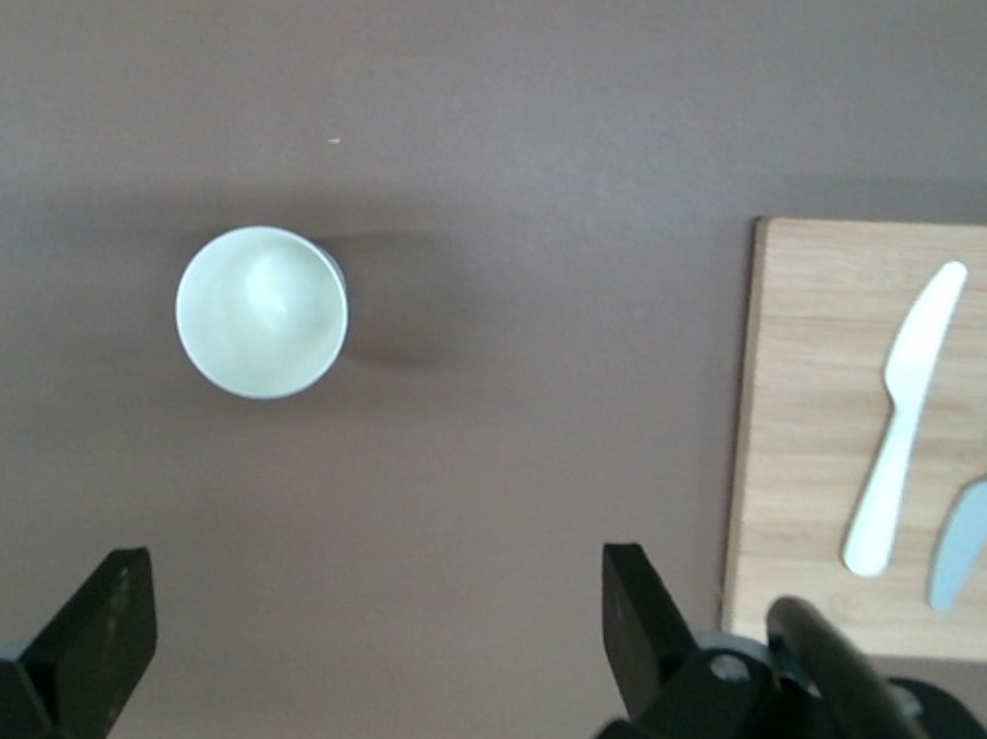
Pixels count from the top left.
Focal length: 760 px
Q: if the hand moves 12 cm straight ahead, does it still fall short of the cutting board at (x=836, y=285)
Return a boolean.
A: true
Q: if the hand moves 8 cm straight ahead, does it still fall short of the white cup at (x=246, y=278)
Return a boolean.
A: true
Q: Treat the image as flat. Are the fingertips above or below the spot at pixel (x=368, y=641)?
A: above
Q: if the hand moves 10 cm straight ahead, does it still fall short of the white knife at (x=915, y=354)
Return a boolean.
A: true
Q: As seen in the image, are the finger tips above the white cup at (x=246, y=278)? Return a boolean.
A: false
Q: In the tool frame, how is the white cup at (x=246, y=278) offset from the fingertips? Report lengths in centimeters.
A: 7.2 cm left, then 3.8 cm up, then 19.8 cm forward
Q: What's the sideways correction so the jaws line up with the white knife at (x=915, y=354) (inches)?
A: 10.6 in right
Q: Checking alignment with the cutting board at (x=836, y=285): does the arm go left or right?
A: right
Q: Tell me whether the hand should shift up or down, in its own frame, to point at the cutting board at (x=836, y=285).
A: up
